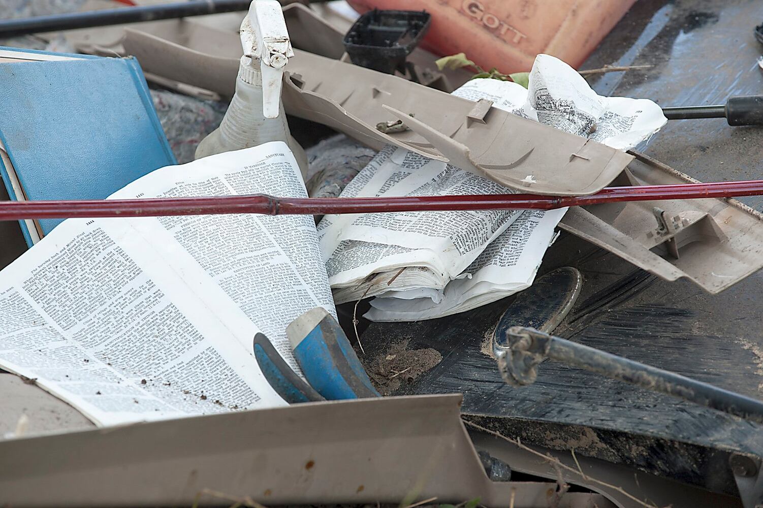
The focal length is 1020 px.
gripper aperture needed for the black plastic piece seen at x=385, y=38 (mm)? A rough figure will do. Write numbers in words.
seventy-five millimetres
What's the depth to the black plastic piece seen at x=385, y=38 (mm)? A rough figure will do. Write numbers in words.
eight hundred fifty-five millimetres
